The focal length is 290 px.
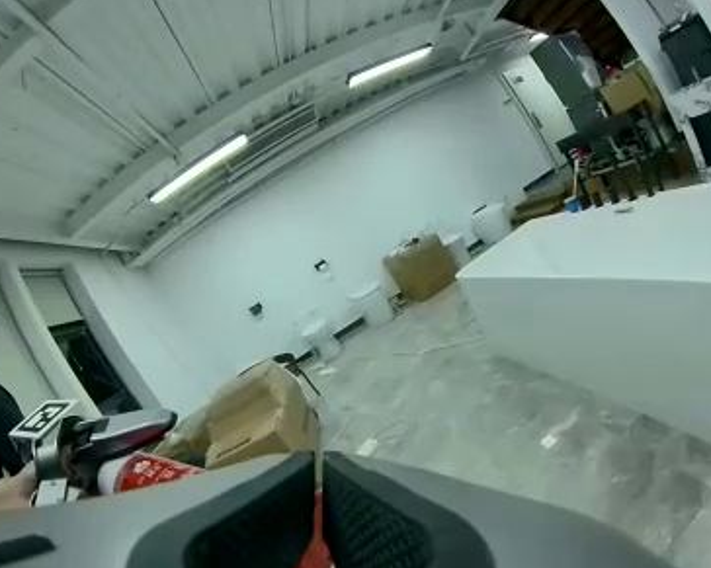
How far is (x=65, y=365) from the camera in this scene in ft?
5.172

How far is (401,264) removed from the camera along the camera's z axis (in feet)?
12.017

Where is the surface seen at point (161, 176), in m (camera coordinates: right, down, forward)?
(-2.138, -1.250, 2.811)

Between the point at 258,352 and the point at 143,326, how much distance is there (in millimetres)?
1655

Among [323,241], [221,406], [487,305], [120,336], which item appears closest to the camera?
[487,305]

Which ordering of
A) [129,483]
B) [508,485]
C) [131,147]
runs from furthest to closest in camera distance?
[131,147], [508,485], [129,483]

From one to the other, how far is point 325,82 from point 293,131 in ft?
2.298

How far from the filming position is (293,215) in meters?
4.101

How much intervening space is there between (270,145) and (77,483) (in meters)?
3.797

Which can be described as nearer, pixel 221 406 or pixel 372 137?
pixel 221 406

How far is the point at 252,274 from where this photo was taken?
4035mm

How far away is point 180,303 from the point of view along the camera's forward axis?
3866 millimetres

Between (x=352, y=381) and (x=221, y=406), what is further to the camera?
(x=352, y=381)

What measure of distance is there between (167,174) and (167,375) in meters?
2.304

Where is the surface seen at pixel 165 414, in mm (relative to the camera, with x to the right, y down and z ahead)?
(-170, 117, 217)

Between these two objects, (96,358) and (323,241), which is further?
(323,241)

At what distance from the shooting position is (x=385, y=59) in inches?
111.41

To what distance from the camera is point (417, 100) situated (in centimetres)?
432.0

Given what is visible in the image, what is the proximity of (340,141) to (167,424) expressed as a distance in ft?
14.906

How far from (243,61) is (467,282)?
2.486m

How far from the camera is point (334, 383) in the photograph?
9.025 feet

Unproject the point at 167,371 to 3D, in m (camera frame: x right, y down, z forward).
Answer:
(-2.127, 0.984, 2.848)

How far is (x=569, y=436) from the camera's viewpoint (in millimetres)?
940
